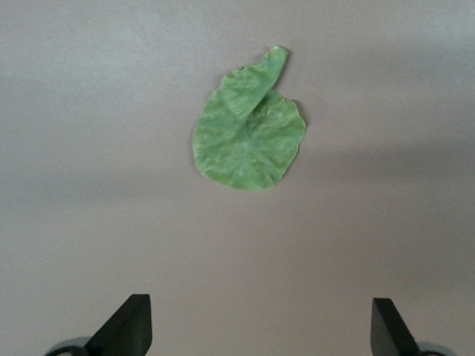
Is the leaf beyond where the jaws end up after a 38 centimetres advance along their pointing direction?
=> no
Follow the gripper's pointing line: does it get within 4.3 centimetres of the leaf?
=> no
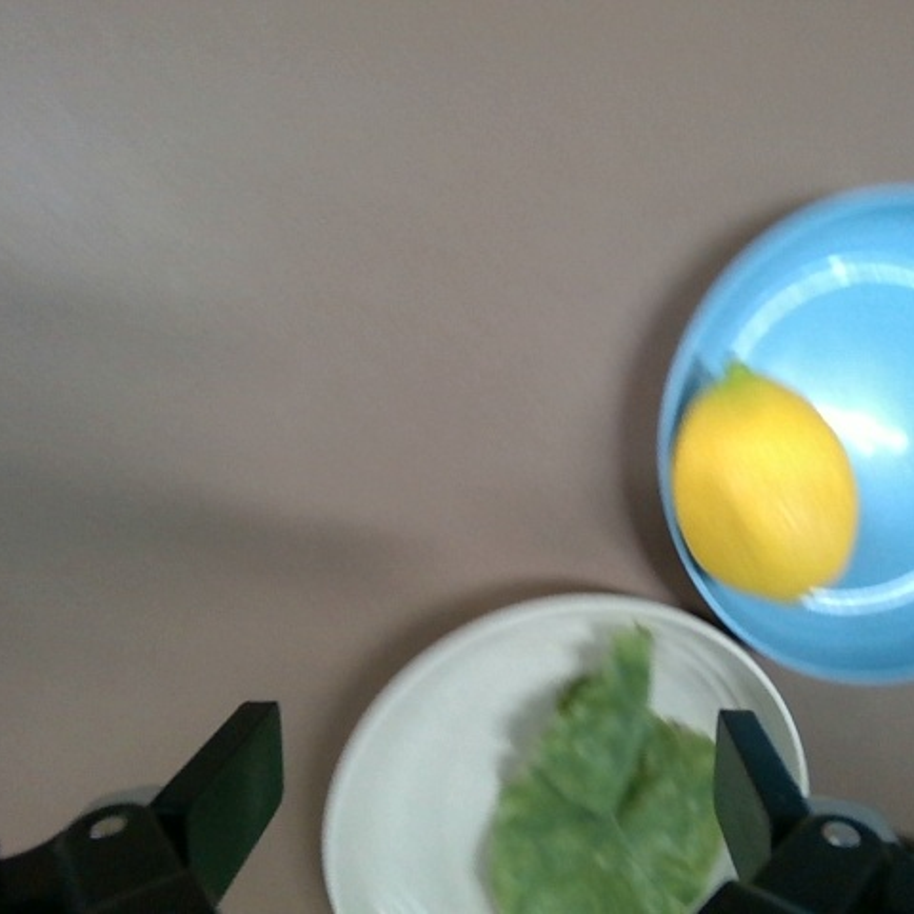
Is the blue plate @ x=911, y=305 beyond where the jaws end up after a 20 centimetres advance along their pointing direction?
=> no
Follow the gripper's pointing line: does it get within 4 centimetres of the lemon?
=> no
